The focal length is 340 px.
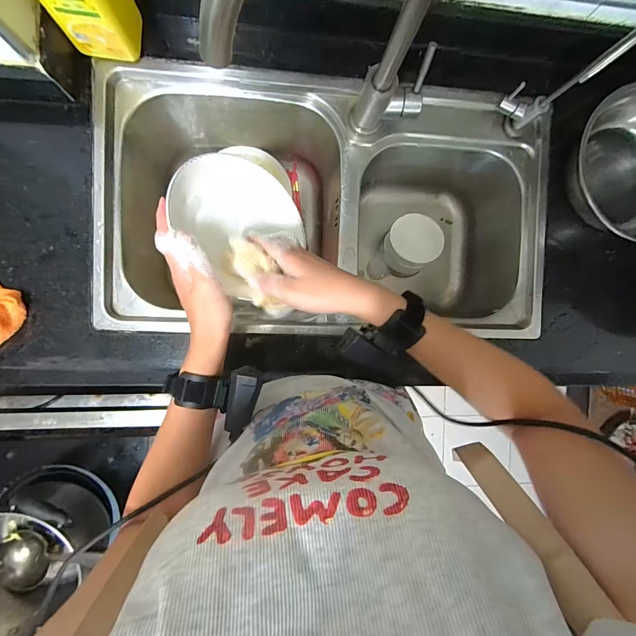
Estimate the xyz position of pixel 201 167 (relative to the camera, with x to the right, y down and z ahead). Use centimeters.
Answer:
(-13.5, -17.4, 39.8)

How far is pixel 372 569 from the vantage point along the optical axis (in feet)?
0.63

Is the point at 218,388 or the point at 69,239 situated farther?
the point at 69,239

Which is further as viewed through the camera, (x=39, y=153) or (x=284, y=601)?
(x=39, y=153)

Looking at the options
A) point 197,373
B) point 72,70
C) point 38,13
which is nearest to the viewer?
point 197,373

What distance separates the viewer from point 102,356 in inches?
19.56

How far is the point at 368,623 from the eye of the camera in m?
0.17

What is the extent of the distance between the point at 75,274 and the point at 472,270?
72.8 centimetres

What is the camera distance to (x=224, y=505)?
22.9 centimetres

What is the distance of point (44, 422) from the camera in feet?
1.68

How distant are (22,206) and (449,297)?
2.421 ft

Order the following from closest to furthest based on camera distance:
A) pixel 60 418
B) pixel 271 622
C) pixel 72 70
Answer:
1. pixel 271 622
2. pixel 72 70
3. pixel 60 418

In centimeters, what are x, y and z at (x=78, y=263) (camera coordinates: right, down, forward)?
(-34.2, -7.7, 49.0)

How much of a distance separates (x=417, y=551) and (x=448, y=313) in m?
0.59

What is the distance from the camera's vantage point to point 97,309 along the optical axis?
1.630 feet

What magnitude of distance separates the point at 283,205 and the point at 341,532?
0.38 m

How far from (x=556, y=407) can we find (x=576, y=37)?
53.3 cm

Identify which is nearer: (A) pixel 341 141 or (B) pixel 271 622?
(B) pixel 271 622

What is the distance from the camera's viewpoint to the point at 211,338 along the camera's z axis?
1.193ft

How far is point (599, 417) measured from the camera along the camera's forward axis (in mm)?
1303

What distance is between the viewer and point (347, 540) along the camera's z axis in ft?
0.67

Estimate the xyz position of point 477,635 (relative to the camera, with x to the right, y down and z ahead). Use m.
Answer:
(0.072, 0.143, 0.155)

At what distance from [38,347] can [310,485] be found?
1.556ft
